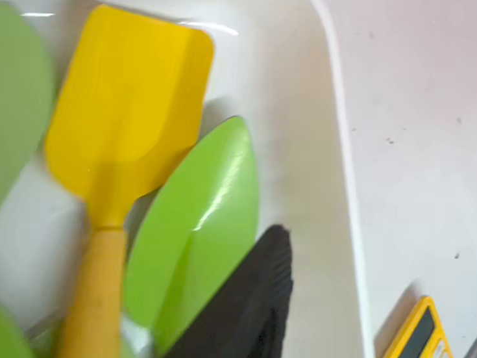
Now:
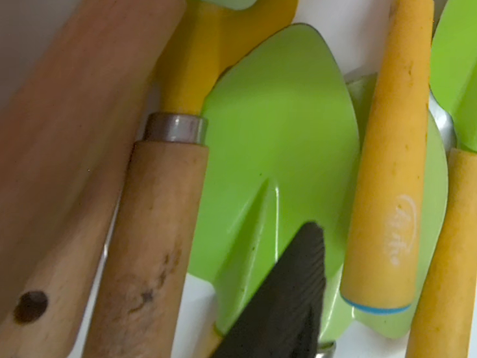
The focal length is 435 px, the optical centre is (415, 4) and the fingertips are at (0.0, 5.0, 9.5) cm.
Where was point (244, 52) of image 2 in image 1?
out of view
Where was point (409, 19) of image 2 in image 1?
[99, 255]
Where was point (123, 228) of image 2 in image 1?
out of view
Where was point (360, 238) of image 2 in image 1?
out of view
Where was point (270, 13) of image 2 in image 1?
out of view
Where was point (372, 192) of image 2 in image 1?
out of view
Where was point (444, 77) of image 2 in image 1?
[140, 296]
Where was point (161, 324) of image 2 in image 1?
out of view
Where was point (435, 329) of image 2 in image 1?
out of view
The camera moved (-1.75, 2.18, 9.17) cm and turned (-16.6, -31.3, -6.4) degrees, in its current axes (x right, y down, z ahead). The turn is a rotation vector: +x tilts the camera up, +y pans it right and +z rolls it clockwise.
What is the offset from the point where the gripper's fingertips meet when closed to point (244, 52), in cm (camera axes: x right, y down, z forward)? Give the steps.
Match in image 1: out of view, so can't triangulate
Estimated depth ≈ 15.1 cm
Right of the camera = (x − centre x) × depth ÷ focal length = (244 − 415) × 15.1 ÷ 435 = -5.9 cm
Down from the camera = (y − centre y) × depth ÷ focal length = (52 − 4) × 15.1 ÷ 435 = 1.7 cm
Offset = (right, down, depth) − fingertips = (-5.9, 1.7, 15.1) − (0.0, 5.0, 9.5) = (-5.9, -3.3, 5.6) cm
Between the fingers? no
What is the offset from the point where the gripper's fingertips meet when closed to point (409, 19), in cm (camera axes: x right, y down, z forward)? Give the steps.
Match in image 1: (99, 255)
Lens distortion: small, but non-square pixels can throw off triangulation
Estimated depth ≈ 16.3 cm
Right of the camera = (x − centre x) × depth ÷ focal length = (409 − 415) × 16.3 ÷ 435 = -0.2 cm
Down from the camera = (y − centre y) × depth ÷ focal length = (19 − 4) × 16.3 ÷ 435 = 0.6 cm
Offset = (right, down, depth) − fingertips = (-0.2, 0.6, 16.3) − (0.0, 5.0, 9.5) = (-0.2, -4.4, 6.8) cm
Between the fingers? no
